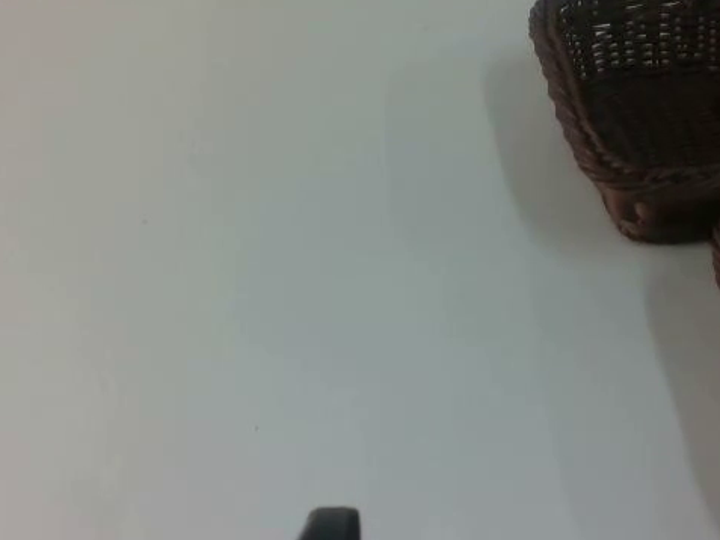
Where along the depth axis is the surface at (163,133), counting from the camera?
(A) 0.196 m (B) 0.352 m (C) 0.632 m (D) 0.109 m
(C) 0.632 m
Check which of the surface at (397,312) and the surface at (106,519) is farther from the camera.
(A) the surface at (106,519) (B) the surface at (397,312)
(B) the surface at (397,312)
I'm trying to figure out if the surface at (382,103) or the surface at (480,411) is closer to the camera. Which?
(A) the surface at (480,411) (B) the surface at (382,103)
(A) the surface at (480,411)
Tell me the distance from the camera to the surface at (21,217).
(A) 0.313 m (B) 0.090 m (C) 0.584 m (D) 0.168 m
(C) 0.584 m
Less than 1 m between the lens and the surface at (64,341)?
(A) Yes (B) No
(A) Yes
